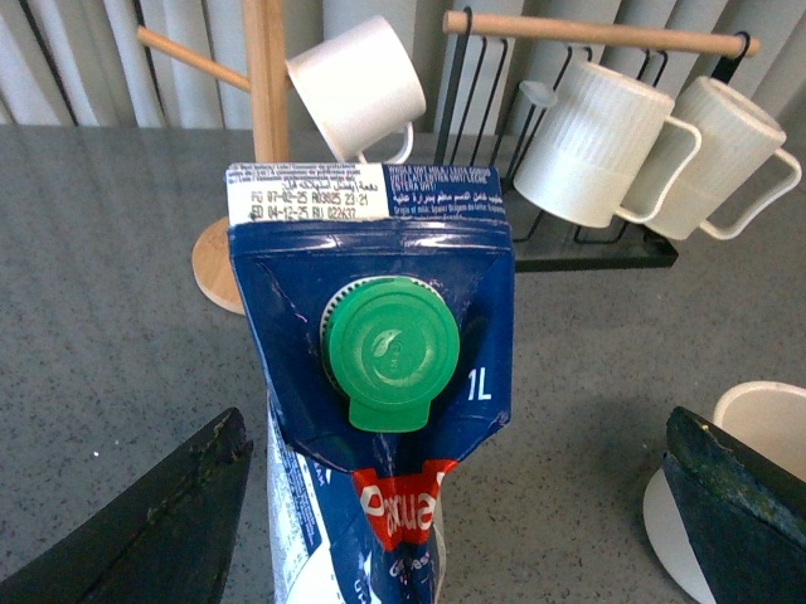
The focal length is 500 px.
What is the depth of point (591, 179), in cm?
34.8
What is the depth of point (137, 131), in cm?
51.9
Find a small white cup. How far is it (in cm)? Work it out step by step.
Pixel: (357, 82)
Edge pixels: (317, 125), (416, 75)
Size in pixels = √((416 - 317)² + (125 - 75)²) = 111 px
Actual size ≈ 6.6 cm
Depth = focal length · actual size / size in pixels = 500 · 6.6 / 111 = 29.7 cm
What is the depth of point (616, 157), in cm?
34.0
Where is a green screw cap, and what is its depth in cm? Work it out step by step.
Pixel: (391, 342)
Edge pixels: (369, 280), (422, 426)
Size in pixels = √((422 - 369)² + (426 - 280)²) = 155 px
Actual size ≈ 3.4 cm
Depth = focal length · actual size / size in pixels = 500 · 3.4 / 155 = 11.0 cm
